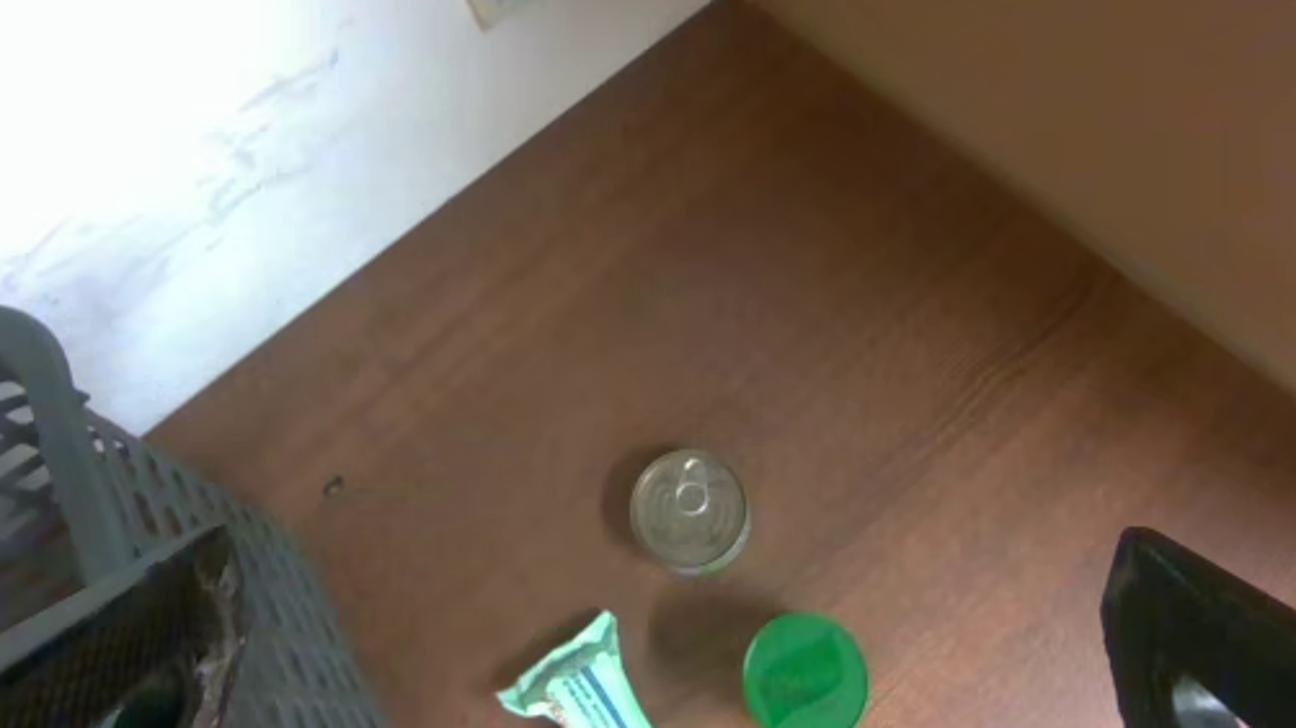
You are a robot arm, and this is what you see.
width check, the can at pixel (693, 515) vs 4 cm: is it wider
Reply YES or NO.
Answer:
YES
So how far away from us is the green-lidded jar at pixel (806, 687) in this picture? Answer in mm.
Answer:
431 mm
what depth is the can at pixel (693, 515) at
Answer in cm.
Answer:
53.1 cm
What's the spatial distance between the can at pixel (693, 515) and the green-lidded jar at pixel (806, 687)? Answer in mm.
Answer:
130 mm
